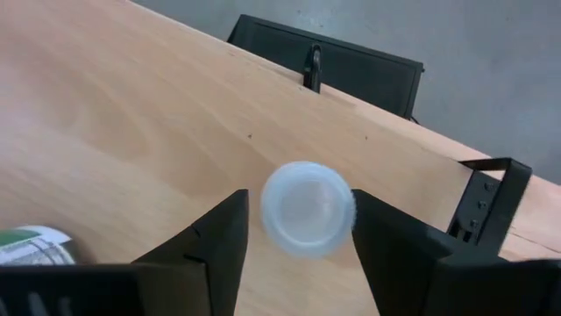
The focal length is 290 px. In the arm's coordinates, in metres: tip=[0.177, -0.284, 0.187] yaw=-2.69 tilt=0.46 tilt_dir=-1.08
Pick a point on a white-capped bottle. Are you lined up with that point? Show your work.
White-capped bottle: pixel (307, 208)
Going straight down, the gripper lands at: (306, 206)
Error right in the picture ≈ -0.001 m
Error up in the picture ≈ 0.000 m
Picture right, in the arm's axes = (cos(yaw), sin(yaw)) = (cos(-2.69), sin(-2.69)) = (-0.900, -0.436)
Picture up, in the arm's axes = (-sin(yaw), cos(yaw)) = (0.436, -0.900)
Move = error right · picture right + error up · picture up = -0.001 · (-0.900, -0.436) + 0.000 · (0.436, -0.900) = (0.001, 0.000) m
Target = tip + move = (0.177, -0.284) + (0.001, 0.000) = (0.178, -0.284) m
Length of the move = √(0.001² + 0.000²) = 0.001 m
Lined up (within 0.02 m)? 0.001 < 0.02, so yes
